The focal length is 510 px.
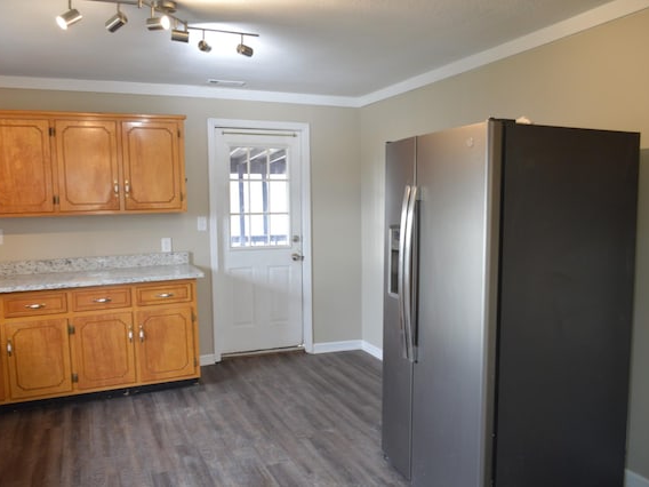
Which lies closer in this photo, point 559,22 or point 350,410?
point 559,22

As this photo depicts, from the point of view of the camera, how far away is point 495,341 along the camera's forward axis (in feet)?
6.83

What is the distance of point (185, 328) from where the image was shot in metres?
3.88

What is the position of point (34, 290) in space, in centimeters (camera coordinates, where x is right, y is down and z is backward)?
(-198, 32, -344)

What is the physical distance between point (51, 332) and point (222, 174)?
1.86 m

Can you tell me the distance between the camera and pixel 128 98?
163 inches

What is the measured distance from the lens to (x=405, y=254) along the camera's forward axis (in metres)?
2.43

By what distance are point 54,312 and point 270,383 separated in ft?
5.51

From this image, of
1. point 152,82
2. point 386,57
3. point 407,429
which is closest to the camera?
point 407,429

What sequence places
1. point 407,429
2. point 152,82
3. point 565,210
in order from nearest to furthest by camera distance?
point 565,210 < point 407,429 < point 152,82

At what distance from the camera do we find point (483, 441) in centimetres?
210

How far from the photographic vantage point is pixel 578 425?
2.29 m

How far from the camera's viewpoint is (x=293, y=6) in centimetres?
247

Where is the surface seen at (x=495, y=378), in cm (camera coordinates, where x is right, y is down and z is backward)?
(70, 55, -210)

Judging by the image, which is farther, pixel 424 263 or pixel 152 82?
pixel 152 82

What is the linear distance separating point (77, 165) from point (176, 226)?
930mm

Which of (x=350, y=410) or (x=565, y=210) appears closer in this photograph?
(x=565, y=210)

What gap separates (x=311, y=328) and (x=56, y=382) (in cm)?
220

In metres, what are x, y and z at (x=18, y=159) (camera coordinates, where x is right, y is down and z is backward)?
(-2.20, -0.60, -3.62)

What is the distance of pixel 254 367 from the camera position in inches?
175

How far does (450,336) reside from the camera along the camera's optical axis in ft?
7.35

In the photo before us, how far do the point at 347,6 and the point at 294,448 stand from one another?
246 cm

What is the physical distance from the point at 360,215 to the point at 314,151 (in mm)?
759
